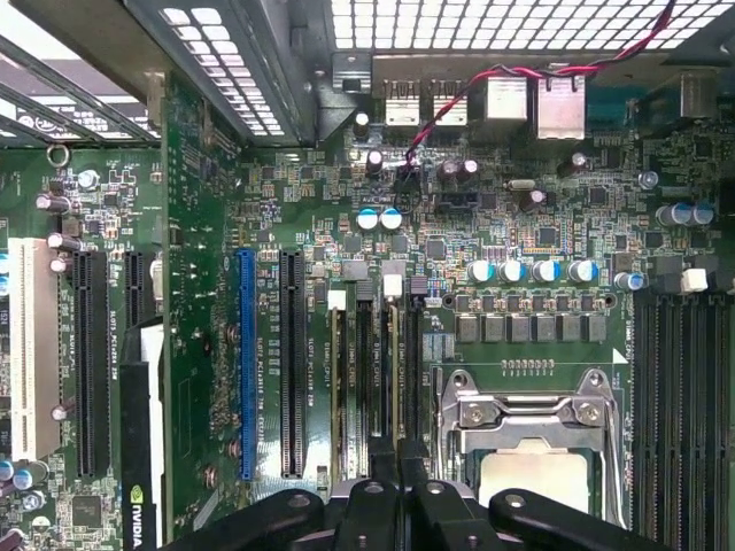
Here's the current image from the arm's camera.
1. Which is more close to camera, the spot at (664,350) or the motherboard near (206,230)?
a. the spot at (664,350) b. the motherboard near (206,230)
b
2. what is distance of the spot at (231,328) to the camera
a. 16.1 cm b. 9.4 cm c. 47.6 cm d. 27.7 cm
a
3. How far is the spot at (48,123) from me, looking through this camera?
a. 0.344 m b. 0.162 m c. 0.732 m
b
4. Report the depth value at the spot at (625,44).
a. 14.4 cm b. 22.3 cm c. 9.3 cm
a
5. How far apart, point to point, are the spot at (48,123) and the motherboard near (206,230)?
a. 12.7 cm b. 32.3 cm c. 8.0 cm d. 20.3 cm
c
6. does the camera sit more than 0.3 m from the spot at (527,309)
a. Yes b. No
b
